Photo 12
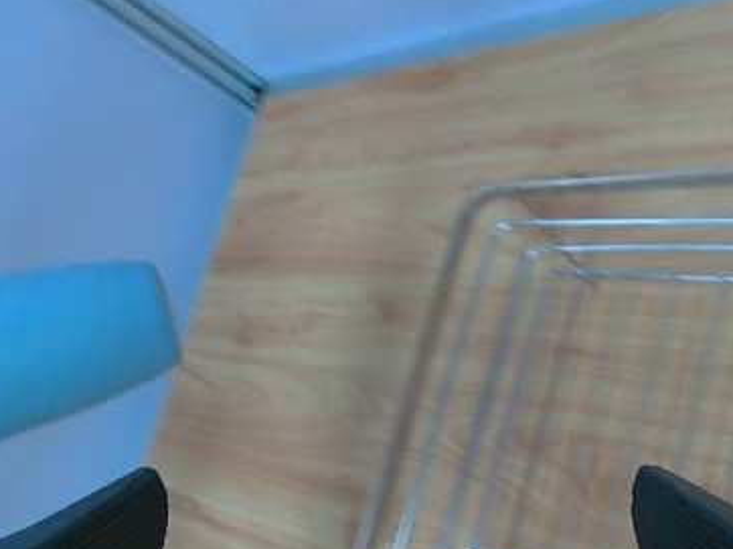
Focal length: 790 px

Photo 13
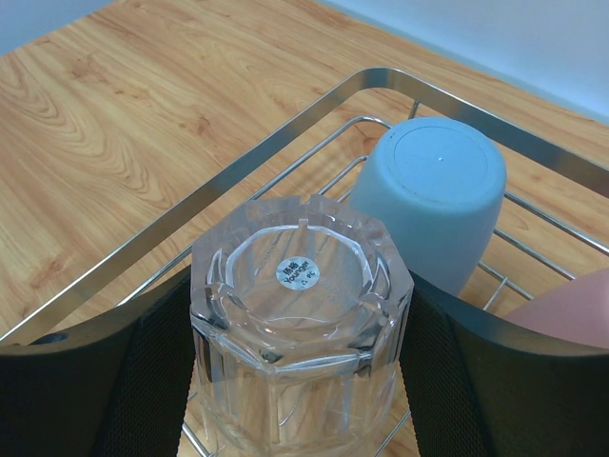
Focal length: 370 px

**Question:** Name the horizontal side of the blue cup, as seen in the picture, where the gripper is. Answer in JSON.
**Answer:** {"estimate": "left"}

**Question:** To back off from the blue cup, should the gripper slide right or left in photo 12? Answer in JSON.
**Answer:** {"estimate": "right"}

